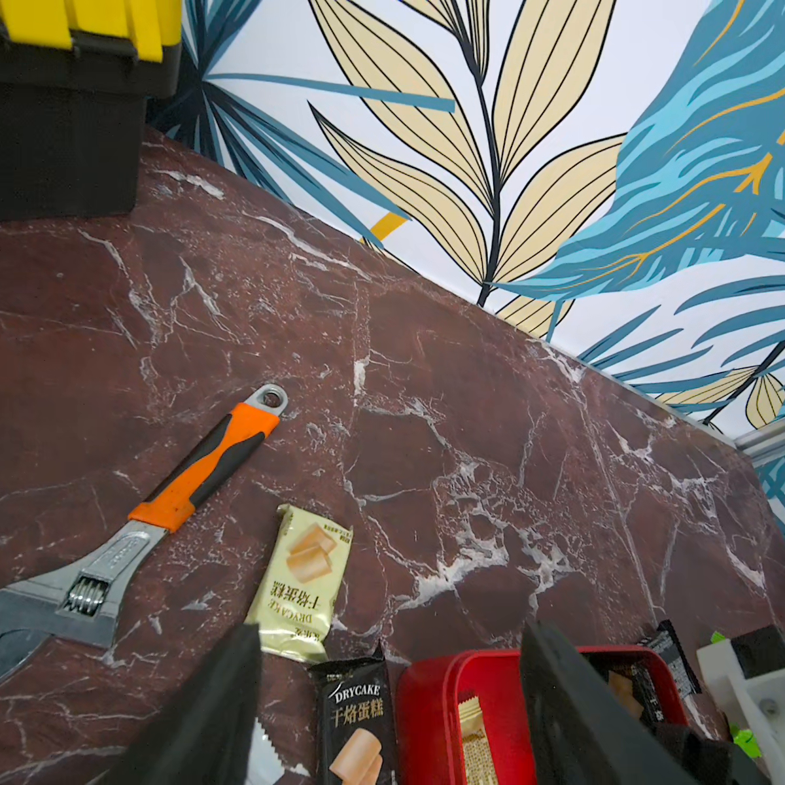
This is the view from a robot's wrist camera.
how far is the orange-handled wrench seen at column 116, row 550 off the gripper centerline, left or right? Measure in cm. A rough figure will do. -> Left: 14 cm.
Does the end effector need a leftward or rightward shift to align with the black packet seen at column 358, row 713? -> Left.
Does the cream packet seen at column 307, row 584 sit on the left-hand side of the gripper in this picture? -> Yes.
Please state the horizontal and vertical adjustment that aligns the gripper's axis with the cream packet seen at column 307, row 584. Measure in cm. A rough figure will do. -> Left: 5 cm; down: 12 cm.
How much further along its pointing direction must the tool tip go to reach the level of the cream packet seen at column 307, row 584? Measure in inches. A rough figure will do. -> 5 in.
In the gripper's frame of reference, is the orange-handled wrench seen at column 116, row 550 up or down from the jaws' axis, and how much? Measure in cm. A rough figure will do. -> Down: 8 cm.
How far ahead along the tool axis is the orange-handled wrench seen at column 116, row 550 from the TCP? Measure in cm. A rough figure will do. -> 10 cm.
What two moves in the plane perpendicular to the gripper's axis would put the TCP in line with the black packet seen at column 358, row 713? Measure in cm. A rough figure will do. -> Left: 2 cm; down: 16 cm.
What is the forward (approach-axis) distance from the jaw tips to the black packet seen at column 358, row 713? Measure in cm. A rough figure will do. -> 7 cm.
